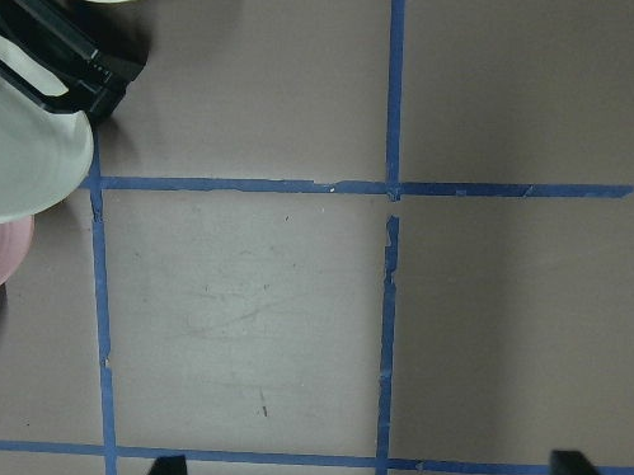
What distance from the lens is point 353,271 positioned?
1.600 feet

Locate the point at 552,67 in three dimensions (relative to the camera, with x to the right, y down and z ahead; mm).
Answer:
(175, -126, 443)

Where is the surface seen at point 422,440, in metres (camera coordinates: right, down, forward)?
(0.092, 0.178, 0.515)

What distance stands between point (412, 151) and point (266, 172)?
0.116 meters

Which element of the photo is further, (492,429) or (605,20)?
(492,429)

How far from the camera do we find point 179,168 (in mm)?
480

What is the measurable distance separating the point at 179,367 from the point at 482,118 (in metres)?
0.325

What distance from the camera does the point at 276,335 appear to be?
0.504 m

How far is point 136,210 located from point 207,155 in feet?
0.248

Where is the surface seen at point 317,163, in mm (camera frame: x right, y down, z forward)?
(0, -59, 471)

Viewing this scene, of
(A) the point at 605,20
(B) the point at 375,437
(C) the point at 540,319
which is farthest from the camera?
(B) the point at 375,437

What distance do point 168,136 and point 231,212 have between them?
78mm

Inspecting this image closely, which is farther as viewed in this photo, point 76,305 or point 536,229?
point 76,305

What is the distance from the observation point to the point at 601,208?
1.513 ft

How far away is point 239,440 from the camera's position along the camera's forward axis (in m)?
0.526

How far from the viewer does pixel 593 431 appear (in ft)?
1.651

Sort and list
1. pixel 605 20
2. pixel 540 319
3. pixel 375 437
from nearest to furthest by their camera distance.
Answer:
pixel 605 20 < pixel 540 319 < pixel 375 437

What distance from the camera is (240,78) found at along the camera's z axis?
0.461 metres

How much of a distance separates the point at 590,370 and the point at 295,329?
9.81 inches

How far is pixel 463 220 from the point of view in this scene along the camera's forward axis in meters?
0.473

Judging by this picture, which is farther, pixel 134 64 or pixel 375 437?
pixel 375 437

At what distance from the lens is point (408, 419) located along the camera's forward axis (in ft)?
1.679

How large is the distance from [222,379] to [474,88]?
317mm
